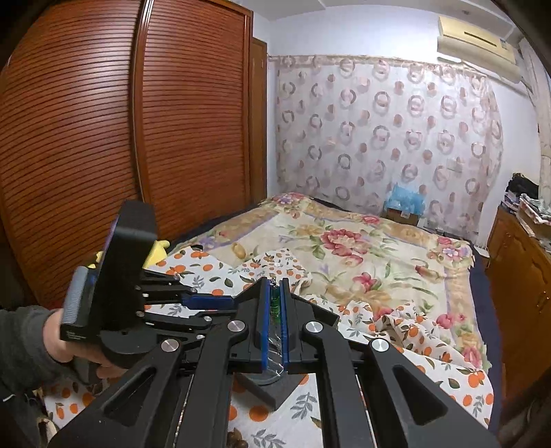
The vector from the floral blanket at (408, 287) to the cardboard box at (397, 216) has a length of 41.7 inches.
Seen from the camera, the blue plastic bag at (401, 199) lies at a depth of 65.0 inches.
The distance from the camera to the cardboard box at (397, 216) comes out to 62.2 inches.
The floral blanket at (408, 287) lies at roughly 28.2 inches from the camera.
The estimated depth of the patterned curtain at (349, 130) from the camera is 67.8 inches.
